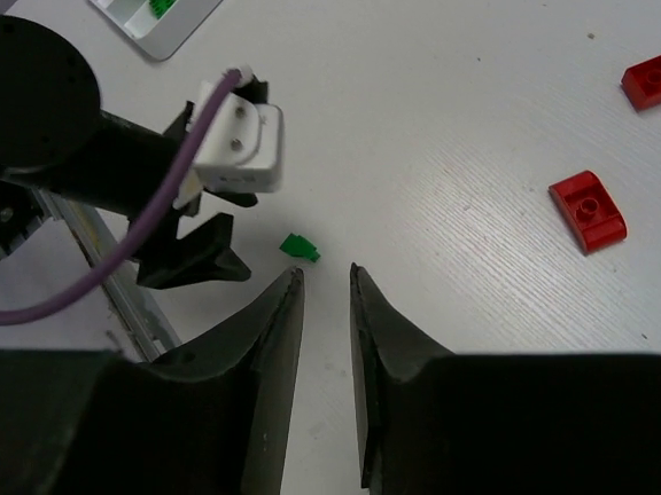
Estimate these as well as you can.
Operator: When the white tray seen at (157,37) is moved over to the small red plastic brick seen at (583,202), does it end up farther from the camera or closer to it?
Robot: closer
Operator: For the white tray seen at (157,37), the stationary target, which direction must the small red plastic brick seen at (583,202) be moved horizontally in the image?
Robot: left
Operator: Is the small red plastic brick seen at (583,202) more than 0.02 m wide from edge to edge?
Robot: yep
